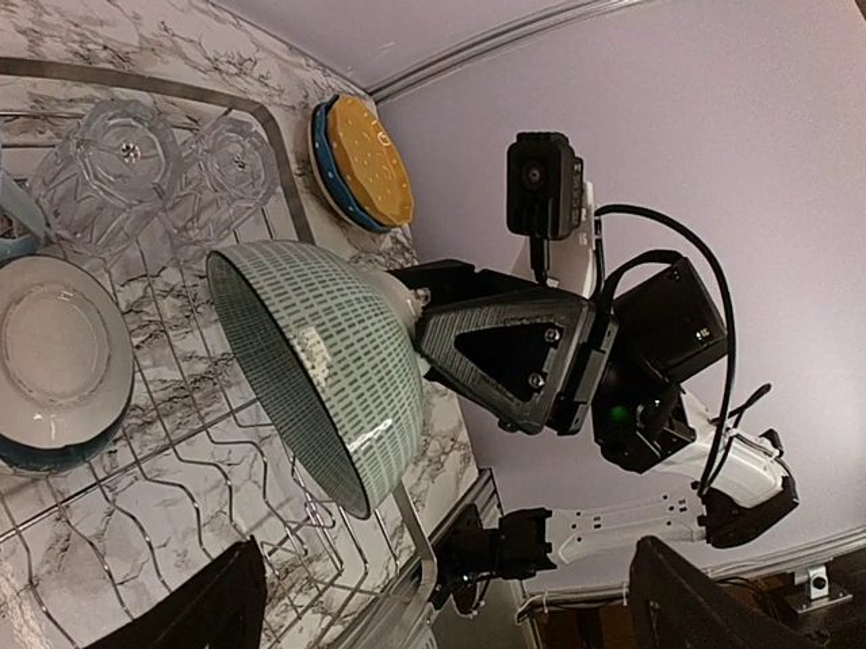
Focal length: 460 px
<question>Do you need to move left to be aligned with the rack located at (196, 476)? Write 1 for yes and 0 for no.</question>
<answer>1</answer>
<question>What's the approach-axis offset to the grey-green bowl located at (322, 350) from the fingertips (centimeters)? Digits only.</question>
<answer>4.1</answer>
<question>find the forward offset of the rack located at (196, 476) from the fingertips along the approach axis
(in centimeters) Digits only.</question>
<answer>15.7</answer>
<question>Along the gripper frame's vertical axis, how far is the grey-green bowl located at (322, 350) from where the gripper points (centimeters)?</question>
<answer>up: 3.5</answer>
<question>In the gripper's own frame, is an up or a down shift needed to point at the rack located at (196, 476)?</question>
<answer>down</answer>
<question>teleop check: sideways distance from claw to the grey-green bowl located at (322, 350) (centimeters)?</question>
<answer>left: 3.2</answer>
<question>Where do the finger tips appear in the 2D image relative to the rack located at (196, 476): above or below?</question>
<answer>below</answer>
